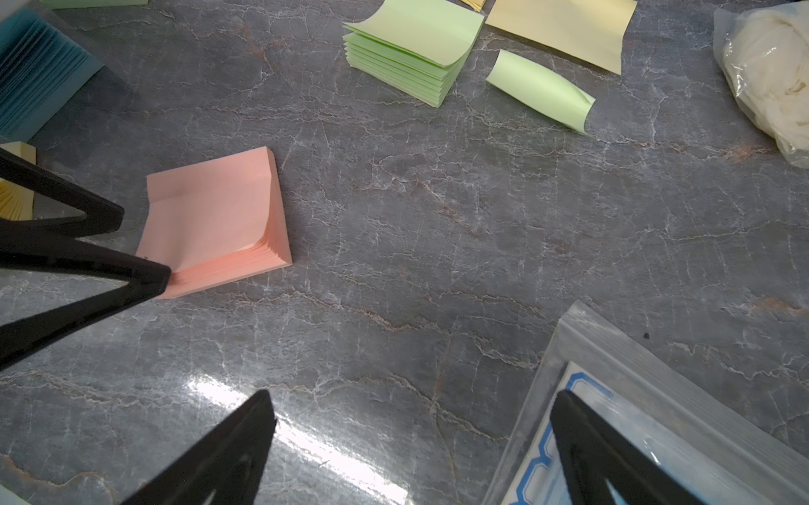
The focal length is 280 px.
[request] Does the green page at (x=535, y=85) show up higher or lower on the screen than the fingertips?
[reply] The green page at (x=535, y=85) is higher in the shot.
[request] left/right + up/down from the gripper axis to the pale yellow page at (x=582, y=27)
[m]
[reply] Move 0.134 meters right and 0.132 meters up.
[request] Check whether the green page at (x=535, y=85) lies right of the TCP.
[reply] Yes
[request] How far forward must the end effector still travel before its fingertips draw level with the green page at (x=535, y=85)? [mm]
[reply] 177 millimeters forward.
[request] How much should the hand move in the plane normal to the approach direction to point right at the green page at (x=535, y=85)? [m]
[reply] It's 0.090 meters right and 0.093 meters up.
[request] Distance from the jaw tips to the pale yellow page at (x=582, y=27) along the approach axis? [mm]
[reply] Around 215 millimeters forward.
